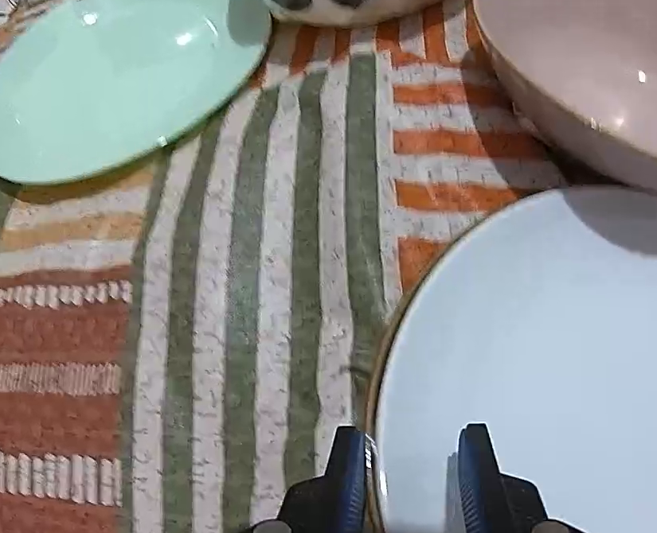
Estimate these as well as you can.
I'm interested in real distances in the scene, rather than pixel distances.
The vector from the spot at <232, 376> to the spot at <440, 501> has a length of eight centimetres.
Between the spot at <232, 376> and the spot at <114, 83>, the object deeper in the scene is the spot at <114, 83>.
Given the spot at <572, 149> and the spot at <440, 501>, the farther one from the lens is the spot at <572, 149>.
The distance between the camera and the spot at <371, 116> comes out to nineteen centimetres.
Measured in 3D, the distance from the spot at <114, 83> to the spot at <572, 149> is twenty-four centimetres.
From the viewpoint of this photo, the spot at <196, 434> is sixteen centimetres away.
